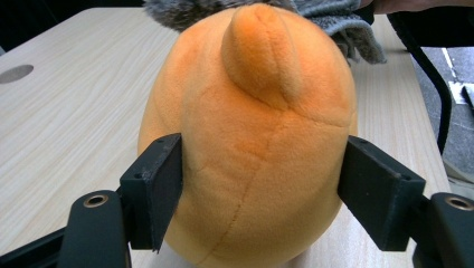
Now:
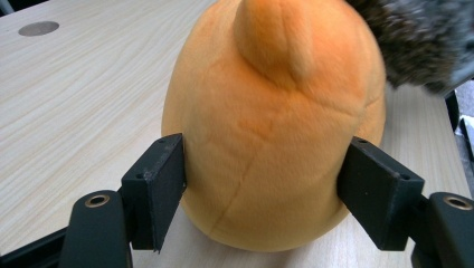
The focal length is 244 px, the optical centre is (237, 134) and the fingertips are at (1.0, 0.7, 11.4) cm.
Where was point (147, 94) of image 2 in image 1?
[119, 125]
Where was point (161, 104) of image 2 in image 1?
[133, 133]
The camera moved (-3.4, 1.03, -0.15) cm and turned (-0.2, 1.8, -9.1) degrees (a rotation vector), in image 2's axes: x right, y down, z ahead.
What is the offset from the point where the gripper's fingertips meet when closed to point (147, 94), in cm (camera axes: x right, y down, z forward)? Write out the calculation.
Match in image 1: (119, 125)
Lens distortion: small
Corrected for the turn = (119, 125) rotated by (0.2, -1.8, 9.1) degrees = (112, 105)
Parallax in x = 112 − 147 = -35 px
Pixels from centre = 112 − 237 = -125 px
Depth = (focal length × move right − pixels from centre × move ahead) ÷ parallax = (244 × (-3.4) − (-125) × (-0.15)) ÷ (-35) = (-829.6 − 18.75) ÷ (-35) = -848.35 ÷ (-35) = 24.2 cm
Right of the camera = (x − centre x) × depth ÷ focal length = (147 − 237) × 24.2 ÷ 244 = -8.9 cm
Down from the camera = (y − centre y) × depth ÷ focal length = (94 − 134) × 24.2 ÷ 244 = -4.0 cm
From the fingertips = (right, down, depth) − fingertips = (-8.9, -4.0, 24.2) − (1.0, 0.7, 11.4) = (-9.9, -4.7, 12.8) cm
Is that point where the fingertips would close? no
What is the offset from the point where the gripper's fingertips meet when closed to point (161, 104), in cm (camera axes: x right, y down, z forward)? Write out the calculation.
Match in image 1: (133, 133)
Lens distortion: small
Corrected for the turn = (133, 133) rotated by (0.2, -1.8, 9.1) degrees = (125, 115)
Parallax in x = 125 − 161 = -36 px
Pixels from centre = 125 − 237 = -112 px
Depth = (focal length × move right − pixels from centre × move ahead) ÷ parallax = (244 × (-3.4) − (-112) × (-0.15)) ÷ (-36) = (-829.6 − 16.8) ÷ (-36) = -846.4 ÷ (-36) = 23.5 cm
Right of the camera = (x − centre x) × depth ÷ focal length = (161 − 237) × 23.5 ÷ 244 = -7.3 cm
Down from the camera = (y − centre y) × depth ÷ focal length = (104 − 134) × 23.5 ÷ 244 = -2.9 cm
From the fingertips = (right, down, depth) − fingertips = (-7.3, -2.9, 23.5) − (1.0, 0.7, 11.4) = (-8.3, -3.6, 12.1) cm
Is that point where the fingertips would close? no
